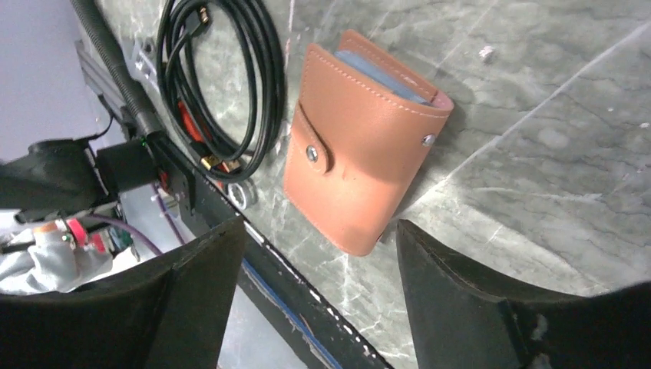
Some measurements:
measured fingertip distance to the brown card holder near (365, 132) (cm) = 4.8
